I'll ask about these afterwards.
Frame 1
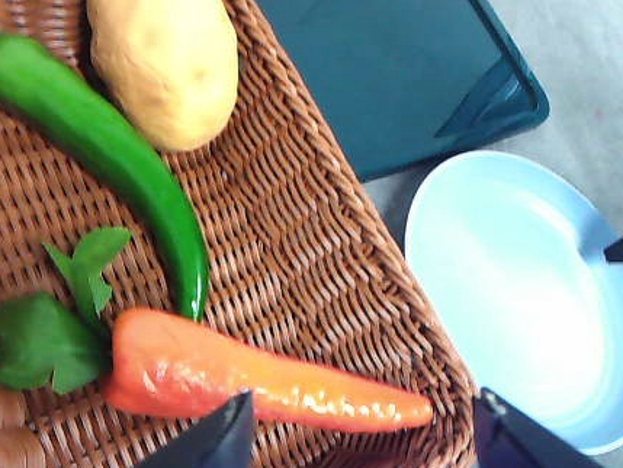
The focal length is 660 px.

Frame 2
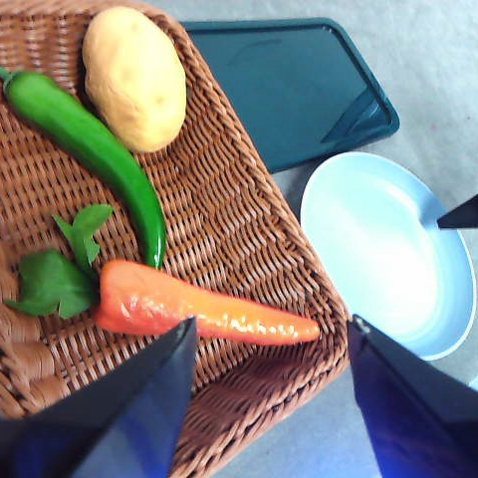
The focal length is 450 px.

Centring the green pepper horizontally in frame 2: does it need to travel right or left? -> right
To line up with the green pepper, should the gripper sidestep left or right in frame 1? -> left
